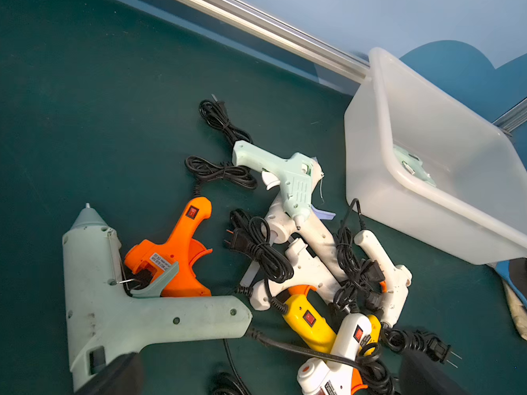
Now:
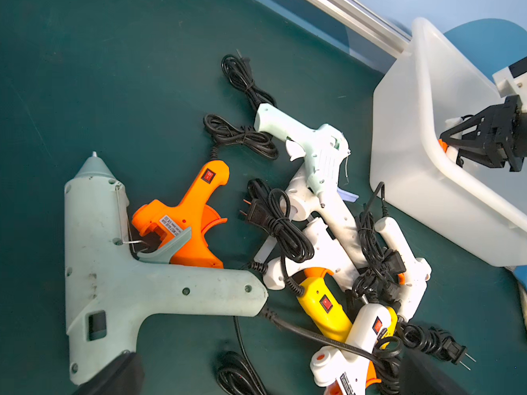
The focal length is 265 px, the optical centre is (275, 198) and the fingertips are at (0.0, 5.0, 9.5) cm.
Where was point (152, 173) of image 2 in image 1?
[141, 215]
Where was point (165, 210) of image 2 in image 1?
[154, 248]
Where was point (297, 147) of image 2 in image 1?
[272, 176]
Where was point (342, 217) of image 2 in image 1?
[321, 235]
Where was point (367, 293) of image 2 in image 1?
[349, 304]
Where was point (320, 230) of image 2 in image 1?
[300, 250]
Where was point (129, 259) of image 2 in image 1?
[123, 297]
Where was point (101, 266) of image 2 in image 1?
[98, 306]
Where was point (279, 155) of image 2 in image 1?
[257, 185]
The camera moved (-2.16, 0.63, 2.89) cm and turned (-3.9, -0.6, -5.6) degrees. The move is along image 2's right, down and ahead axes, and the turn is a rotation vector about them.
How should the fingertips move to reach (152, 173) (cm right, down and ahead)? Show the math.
Same point in image 1: (141, 215)
Lens distortion: small, but non-square pixels can throw off triangulation
Depth ≈ 25.9 cm
Right of the camera = (x − centre x) × depth / focal length = (152 − 275) × 25.9 / 265 = -12.0 cm
Down from the camera = (y − centre y) × depth / focal length = (173 − 198) × 25.9 / 265 = -2.4 cm
Offset = (right, down, depth) − fingertips = (-12.0, -2.4, 25.9) − (0.0, 5.0, 9.5) = (-12.0, -7.4, 16.4) cm
Between the fingers? no
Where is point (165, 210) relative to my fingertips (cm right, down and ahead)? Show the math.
Same point in image 1: (154, 248)
Lens distortion: small
Corrected for the turn = (154, 248) rotated by (3.9, 0.6, 5.6) degrees = (155, 218)
Parallax in x = 155 − 165 = -10 px
Pixels from centre = 155 − 275 = -120 px
Depth = (focal length × move right − pixels from centre × move ahead) / parallax = (265 × (-2.16) − (-120) × 2.89) / (-10) = (-572.4 − (-346.8)) / (-10) = -225.6 / (-10) = 22.6 cm
Right of the camera = (x − centre x) × depth / focal length = (165 − 275) × 22.6 / 265 = -9.4 cm
Down from the camera = (y − centre y) × depth / focal length = (210 − 198) × 22.6 / 265 = 1.0 cm
Offset = (right, down, depth) − fingertips = (-9.4, 1.0, 22.6) − (0.0, 5.0, 9.5) = (-9.4, -4.0, 13.1) cm
Between the fingers? no
